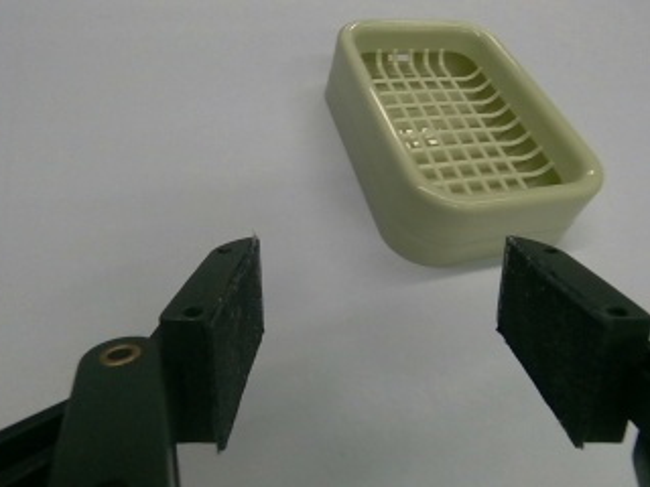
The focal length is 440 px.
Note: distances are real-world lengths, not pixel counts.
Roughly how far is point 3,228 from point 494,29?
0.296 m

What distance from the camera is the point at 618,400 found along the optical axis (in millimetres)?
71

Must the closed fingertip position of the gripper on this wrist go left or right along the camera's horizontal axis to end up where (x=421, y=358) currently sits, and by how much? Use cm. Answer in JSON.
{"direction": "right", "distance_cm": 2.0}

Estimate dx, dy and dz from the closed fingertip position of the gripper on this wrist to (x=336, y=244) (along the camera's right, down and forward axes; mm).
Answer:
(-8, -7, 57)

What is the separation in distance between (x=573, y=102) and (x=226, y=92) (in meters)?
0.196

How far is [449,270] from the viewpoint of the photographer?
0.170 meters

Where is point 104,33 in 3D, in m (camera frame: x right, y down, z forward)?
(-0.115, -0.110, 0.232)

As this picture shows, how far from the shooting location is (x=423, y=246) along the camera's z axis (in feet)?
0.533

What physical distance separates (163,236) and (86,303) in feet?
0.112

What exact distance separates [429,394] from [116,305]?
106 millimetres

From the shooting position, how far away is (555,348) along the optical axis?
0.081 metres

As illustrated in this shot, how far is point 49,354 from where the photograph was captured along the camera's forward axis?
5.28 inches

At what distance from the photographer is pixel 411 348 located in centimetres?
14.9

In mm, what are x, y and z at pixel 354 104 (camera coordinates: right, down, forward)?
(13, -59, 188)

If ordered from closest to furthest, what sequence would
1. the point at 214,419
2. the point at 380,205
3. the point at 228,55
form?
the point at 214,419 < the point at 380,205 < the point at 228,55

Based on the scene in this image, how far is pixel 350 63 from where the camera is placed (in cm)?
18.9

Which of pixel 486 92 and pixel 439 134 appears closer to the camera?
pixel 439 134

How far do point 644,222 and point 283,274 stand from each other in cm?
16.9

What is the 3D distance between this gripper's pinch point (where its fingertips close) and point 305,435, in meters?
0.054

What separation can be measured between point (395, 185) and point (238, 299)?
0.307 ft

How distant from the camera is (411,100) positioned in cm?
20.5

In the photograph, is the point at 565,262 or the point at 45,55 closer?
the point at 565,262

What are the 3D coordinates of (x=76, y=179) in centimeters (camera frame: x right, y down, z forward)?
(-9.7, -2.5, 17.3)

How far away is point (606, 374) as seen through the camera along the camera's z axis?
7.0 cm

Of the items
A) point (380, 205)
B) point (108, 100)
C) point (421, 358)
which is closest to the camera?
point (421, 358)

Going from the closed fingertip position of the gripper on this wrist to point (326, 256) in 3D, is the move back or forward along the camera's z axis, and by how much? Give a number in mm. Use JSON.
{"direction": "forward", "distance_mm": 54}

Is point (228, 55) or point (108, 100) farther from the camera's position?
point (228, 55)
